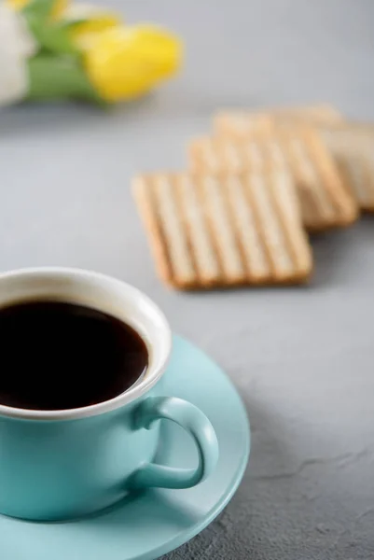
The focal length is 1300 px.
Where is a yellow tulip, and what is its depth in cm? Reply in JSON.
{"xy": [131, 60], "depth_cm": 68.4}
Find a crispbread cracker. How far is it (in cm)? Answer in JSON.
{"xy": [223, 228], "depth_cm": 59.0}
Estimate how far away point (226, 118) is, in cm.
68.0
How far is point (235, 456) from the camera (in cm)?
45.0
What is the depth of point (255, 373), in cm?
52.9
